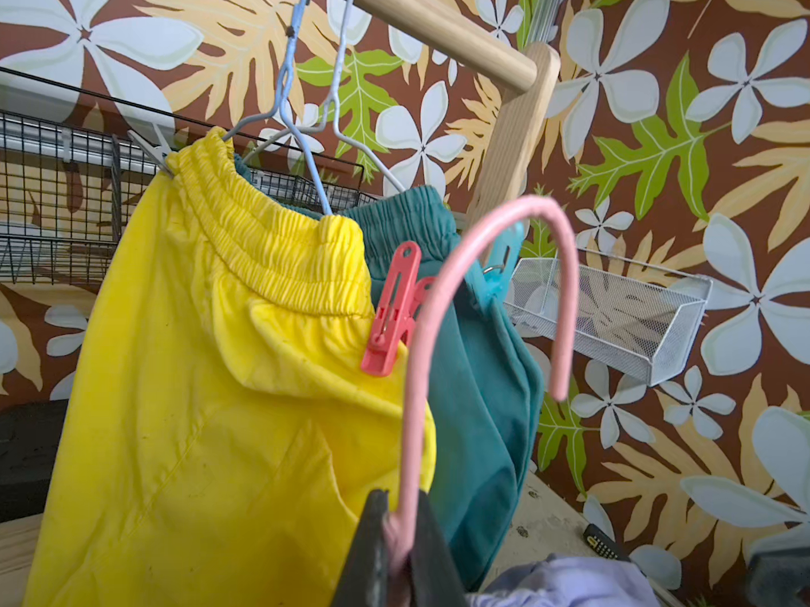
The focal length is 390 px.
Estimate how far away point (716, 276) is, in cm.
57.4
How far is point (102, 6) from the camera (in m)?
0.412
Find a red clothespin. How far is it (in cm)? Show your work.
Pixel: (403, 292)
Edges: (380, 375), (419, 248)
Apparent span = √((419 - 380)² + (375 - 248)²) = 133 px
Real span ≈ 5.3 cm
Distance from the camera = focal length · real span / apparent span = 390 · 5.3 / 133 = 15.5 cm
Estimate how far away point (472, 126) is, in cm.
79.4
